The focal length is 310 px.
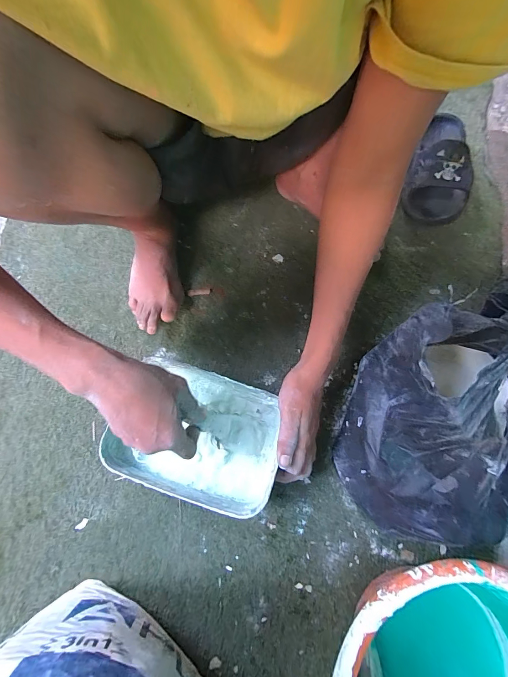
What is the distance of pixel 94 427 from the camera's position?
1.433 feet

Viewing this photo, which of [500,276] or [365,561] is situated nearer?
[365,561]

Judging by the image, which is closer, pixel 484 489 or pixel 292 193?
pixel 484 489

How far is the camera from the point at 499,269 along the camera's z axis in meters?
0.507

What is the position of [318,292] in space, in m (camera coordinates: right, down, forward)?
(0.073, -0.052, 0.354)

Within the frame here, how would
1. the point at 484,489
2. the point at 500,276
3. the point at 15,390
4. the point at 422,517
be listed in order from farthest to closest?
1. the point at 500,276
2. the point at 15,390
3. the point at 422,517
4. the point at 484,489

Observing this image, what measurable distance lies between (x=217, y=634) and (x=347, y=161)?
535mm

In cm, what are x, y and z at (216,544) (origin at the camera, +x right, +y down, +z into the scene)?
(-4.7, 25.8, 39.3)

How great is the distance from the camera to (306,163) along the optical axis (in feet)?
1.524

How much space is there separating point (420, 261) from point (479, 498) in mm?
359

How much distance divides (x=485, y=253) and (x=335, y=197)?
0.353m

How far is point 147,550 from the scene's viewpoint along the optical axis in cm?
39.1

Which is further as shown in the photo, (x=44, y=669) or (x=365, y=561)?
(x=365, y=561)

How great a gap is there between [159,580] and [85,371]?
0.984 ft

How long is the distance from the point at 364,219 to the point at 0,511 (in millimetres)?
564

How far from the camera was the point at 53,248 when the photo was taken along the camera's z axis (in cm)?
53.9

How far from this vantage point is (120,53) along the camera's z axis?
5.92 inches

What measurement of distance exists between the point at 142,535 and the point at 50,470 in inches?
5.96

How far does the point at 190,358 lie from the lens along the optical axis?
47.0cm

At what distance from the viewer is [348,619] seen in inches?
14.54

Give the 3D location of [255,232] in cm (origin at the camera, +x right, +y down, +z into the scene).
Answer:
(0.2, -18.2, 54.0)

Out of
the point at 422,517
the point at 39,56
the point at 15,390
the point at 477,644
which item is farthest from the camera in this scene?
the point at 15,390

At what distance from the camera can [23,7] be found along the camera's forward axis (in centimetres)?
11.8
